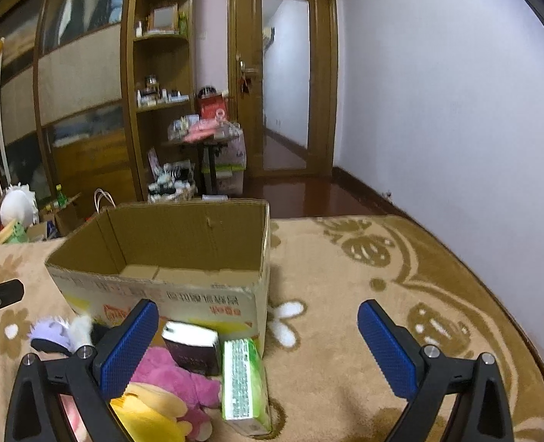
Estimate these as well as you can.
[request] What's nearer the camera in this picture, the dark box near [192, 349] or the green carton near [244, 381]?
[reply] the green carton
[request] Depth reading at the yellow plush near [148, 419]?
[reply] about 9.0 cm
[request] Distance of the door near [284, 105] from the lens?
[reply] about 183.7 cm
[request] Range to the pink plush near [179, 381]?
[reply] about 15.4 cm
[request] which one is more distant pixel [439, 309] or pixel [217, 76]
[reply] pixel [217, 76]
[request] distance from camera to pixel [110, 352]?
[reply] about 5.7 cm
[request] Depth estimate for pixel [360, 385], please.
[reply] about 18.0 cm
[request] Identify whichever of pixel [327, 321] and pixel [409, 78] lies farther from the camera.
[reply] pixel [409, 78]
